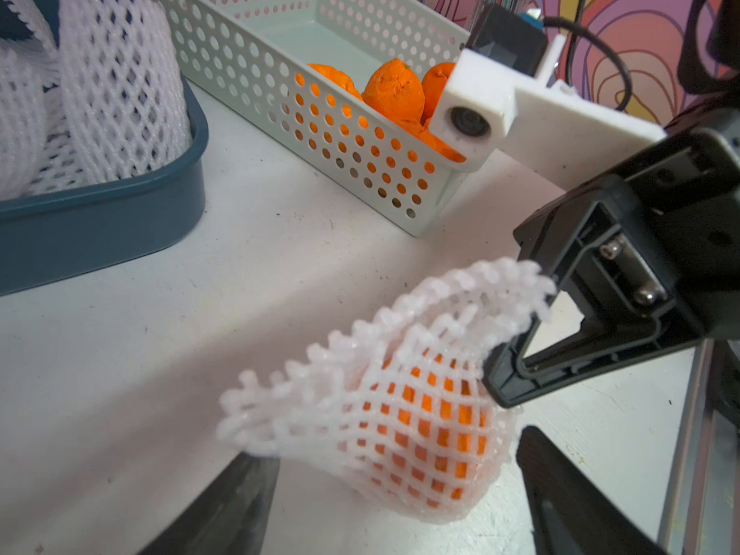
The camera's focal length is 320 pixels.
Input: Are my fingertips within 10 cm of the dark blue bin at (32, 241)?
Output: no
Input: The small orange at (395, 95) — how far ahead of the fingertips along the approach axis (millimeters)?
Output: 275
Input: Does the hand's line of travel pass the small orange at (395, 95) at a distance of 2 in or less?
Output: no
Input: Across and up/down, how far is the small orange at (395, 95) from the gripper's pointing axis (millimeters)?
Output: 4 left, then 86 up
